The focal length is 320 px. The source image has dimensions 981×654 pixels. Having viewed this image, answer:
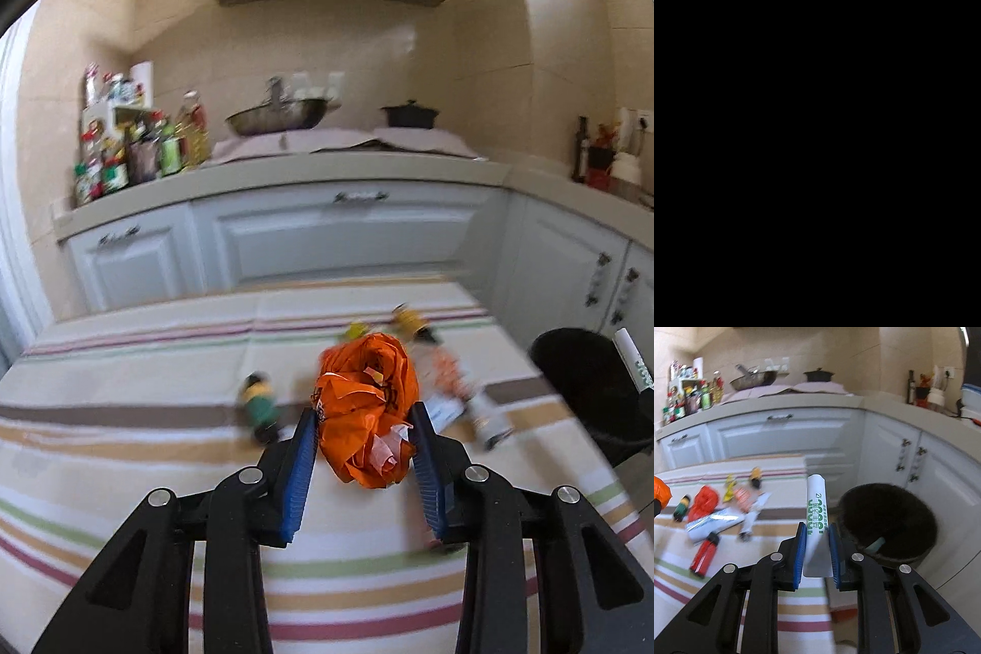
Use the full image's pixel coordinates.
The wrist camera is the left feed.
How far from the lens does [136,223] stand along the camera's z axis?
61.6 cm

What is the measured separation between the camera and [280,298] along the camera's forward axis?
0.427 meters

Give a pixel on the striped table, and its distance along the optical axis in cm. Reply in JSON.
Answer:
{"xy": [103, 445], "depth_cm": 21.9}

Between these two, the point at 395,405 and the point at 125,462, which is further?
the point at 125,462

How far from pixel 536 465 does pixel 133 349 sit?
0.444 metres

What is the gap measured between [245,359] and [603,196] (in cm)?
64.9

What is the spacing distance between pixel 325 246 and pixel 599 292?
622 millimetres

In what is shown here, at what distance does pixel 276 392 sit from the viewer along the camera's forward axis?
0.274m

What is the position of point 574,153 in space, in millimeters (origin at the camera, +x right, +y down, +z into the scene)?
(767, -578, 650)

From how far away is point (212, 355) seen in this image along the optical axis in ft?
1.069

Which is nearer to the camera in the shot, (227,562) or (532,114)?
(227,562)

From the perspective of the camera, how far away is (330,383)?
11.6 cm

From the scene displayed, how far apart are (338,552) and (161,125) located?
1.178 metres

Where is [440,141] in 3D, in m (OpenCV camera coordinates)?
(0.291, -0.507, 0.698)

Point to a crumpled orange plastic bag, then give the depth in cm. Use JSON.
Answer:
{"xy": [366, 404], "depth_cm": 10.8}

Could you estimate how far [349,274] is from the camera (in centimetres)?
77.9

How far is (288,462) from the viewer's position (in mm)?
83

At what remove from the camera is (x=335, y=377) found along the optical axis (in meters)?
0.117

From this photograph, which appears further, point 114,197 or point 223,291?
point 114,197

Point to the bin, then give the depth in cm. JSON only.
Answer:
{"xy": [593, 389], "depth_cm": 42.3}
